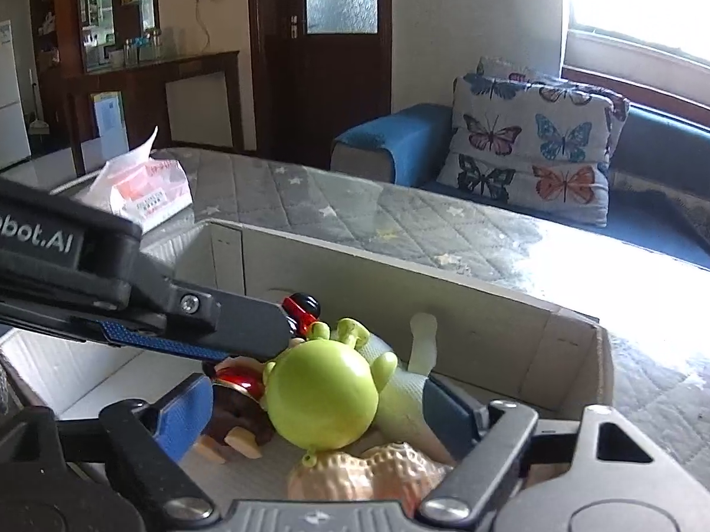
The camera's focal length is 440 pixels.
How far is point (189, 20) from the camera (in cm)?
232.3
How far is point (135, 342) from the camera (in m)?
0.159
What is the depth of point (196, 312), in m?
0.118
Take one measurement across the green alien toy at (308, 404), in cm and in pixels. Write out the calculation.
Physical size ≈ 4.9 cm
Edge pixels: (277, 431), (363, 357)
Size in pixels = √((363 − 277)² + (431 − 357)²) = 113 px
